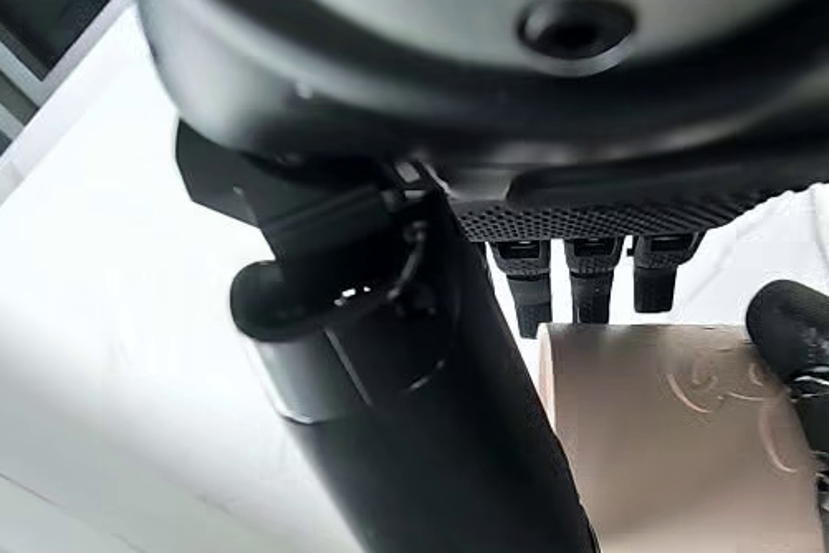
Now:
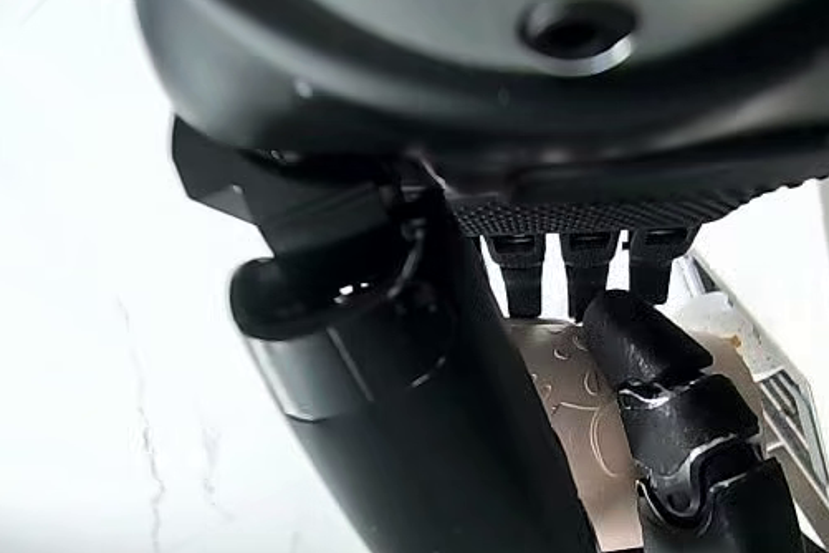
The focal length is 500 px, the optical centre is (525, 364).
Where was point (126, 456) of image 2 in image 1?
hidden
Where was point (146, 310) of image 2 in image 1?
hidden
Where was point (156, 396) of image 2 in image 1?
hidden
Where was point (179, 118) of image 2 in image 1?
on the gripper
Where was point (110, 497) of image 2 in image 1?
[251, 412]
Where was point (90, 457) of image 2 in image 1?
[240, 376]
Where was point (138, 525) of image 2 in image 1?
[269, 441]
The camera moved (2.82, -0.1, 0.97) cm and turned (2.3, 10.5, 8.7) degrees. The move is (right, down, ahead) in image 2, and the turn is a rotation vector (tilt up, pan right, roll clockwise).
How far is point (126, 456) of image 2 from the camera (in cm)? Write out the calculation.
Same point in image 1: hidden, so can't triangulate
Depth ≈ 88.8 cm
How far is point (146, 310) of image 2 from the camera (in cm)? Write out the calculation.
Same point in image 1: hidden, so can't triangulate
Depth ≈ 75.6 cm
